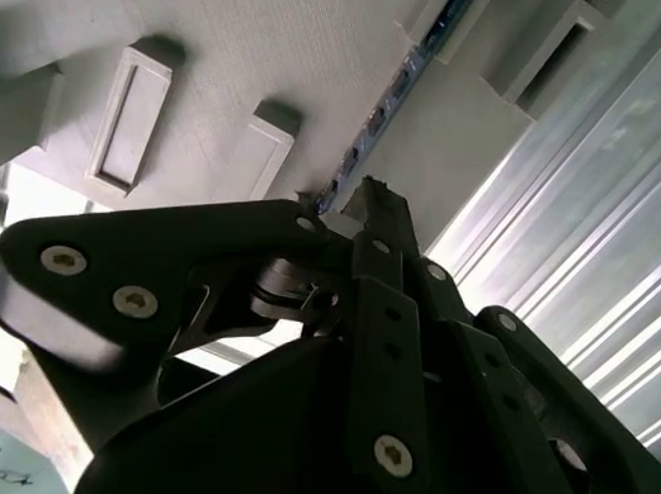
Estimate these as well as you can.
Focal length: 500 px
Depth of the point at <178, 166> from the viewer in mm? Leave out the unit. 202
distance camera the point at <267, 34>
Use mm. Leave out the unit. 174
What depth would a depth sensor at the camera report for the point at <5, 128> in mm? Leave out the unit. 169
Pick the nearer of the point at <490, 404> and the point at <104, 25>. point at <490, 404>
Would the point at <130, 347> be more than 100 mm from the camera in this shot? No
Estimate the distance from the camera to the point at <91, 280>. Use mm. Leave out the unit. 76
